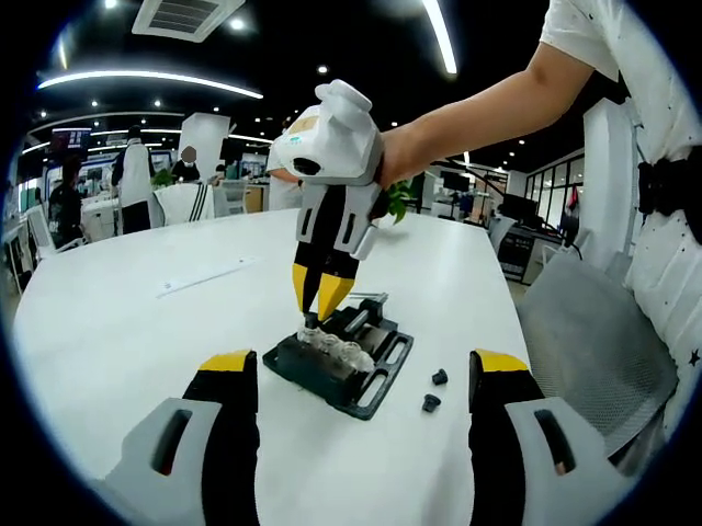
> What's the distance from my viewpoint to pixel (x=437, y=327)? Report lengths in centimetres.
Roughly 36.4 cm.
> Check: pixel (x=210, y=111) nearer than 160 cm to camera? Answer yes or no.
no
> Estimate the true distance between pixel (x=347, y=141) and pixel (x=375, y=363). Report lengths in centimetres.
Just about 23.1 cm.
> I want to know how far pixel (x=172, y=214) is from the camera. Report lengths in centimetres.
Approximately 82.8 cm.
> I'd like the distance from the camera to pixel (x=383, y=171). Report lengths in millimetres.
It's roughly 205 mm from the lens.
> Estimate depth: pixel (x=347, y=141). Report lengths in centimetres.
I'd estimate 16.0 cm.
